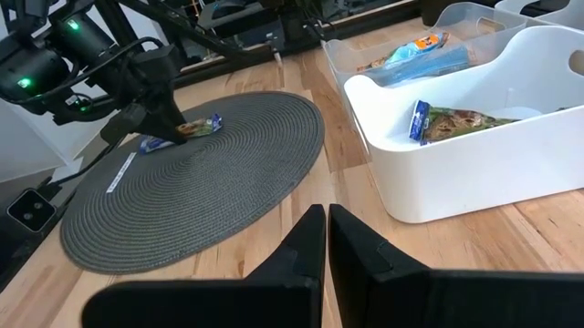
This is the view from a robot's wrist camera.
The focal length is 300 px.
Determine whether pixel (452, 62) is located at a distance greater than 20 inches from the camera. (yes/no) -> No.
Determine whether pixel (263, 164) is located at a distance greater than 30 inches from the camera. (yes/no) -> No.
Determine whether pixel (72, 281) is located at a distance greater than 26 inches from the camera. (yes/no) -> No.
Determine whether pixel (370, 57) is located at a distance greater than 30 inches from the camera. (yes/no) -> No.
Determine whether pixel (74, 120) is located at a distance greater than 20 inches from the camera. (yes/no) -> Yes.
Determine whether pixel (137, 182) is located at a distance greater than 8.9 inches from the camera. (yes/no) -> Yes.
